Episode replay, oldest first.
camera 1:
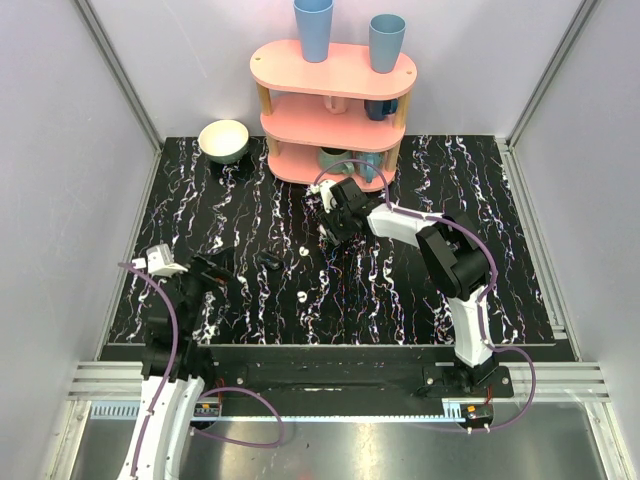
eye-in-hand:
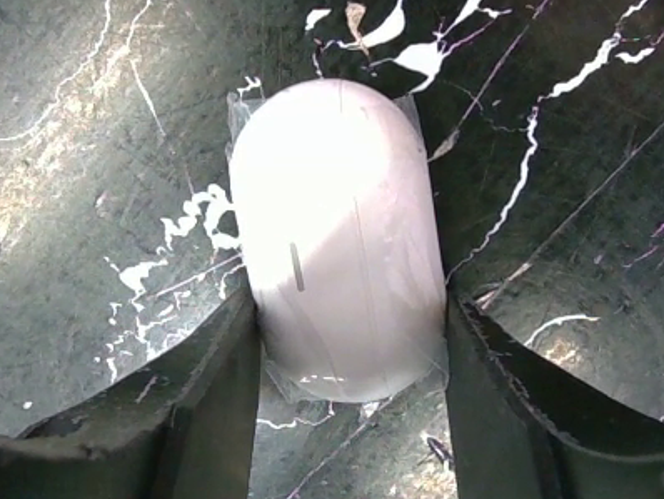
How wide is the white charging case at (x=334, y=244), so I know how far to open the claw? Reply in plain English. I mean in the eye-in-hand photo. A grasp on the white charging case at (x=334, y=244) requires a jaw opening of about 0.041m.
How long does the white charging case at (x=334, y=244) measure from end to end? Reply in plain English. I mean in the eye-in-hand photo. At its longest, the white charging case at (x=334, y=244) measures roughly 0.068m.
